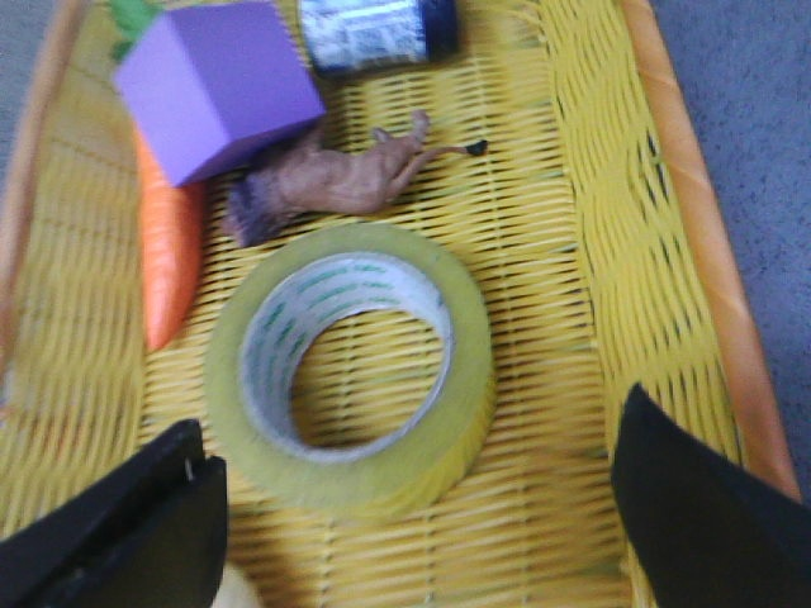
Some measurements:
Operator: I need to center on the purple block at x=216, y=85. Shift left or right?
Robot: left
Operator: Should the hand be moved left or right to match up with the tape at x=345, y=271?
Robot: left
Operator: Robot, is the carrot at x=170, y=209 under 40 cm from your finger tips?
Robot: yep
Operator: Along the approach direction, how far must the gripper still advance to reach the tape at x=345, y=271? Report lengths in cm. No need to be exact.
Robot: 15 cm
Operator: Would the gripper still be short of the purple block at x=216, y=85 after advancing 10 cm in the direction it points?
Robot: yep
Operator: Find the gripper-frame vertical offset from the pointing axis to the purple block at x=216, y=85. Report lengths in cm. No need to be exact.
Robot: 6 cm up
